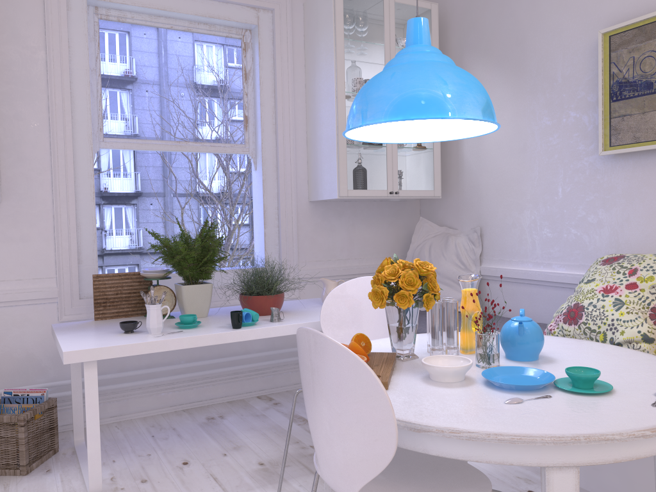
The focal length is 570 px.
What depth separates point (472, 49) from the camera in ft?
12.3

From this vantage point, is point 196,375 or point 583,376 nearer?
point 583,376

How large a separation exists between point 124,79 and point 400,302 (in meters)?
2.43

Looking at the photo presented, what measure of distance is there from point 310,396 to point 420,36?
134cm

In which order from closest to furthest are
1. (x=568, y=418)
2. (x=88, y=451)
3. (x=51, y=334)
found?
(x=568, y=418)
(x=88, y=451)
(x=51, y=334)

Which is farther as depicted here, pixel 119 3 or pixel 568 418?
pixel 119 3

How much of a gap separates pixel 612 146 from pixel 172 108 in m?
2.50

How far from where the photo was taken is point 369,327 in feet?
8.40

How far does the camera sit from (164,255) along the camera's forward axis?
2.84 meters

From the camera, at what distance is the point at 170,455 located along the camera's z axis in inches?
106

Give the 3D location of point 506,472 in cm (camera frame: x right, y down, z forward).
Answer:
(77, 97, 244)

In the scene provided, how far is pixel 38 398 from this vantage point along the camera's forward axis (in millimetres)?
2724

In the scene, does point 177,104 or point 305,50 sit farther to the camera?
point 305,50

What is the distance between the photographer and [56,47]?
3.05 metres

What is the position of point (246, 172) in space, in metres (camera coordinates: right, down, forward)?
(-0.69, -0.62, 4.77)

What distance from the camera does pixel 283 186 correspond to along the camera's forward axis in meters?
3.73

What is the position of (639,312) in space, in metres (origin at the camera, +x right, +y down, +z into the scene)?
(1.30, 0.28, 2.38)

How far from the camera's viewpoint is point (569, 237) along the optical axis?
3153 mm

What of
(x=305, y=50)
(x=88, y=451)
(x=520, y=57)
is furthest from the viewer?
(x=305, y=50)

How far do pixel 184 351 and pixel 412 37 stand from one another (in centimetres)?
230

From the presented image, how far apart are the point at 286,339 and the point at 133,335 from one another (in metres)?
1.43

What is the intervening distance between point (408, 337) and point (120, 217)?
5275 mm

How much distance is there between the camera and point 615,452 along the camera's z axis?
124cm
